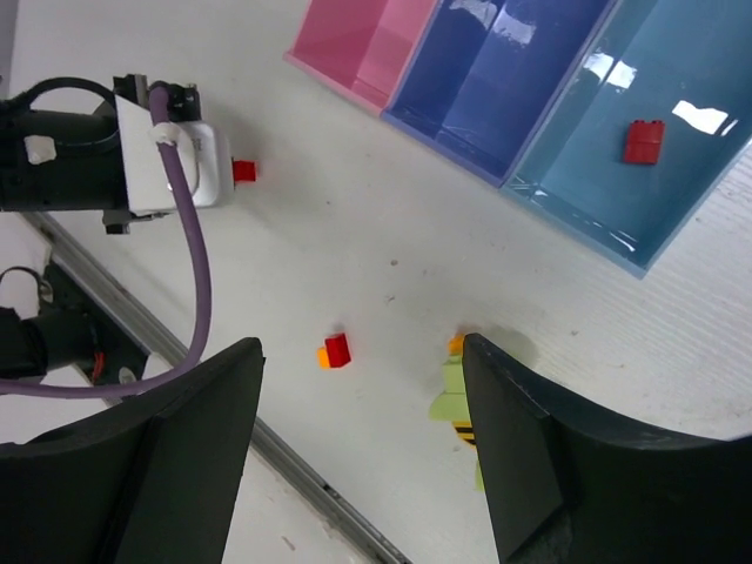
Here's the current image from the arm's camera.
Lateral offset, tool tip to the pink container at x=356, y=44 (millimeters)? -> 8 mm to the left
Lateral offset, tool tip to the medium blue bin at x=495, y=61 (millimeters)? -> 76 mm to the right
How much reach is still needed along the approach axis to get level with the pink container at x=356, y=44 (millimeters)? -> 235 mm
How far to go forward till I'm level with the medium blue bin at x=495, y=61 (millimeters)? -> 199 mm
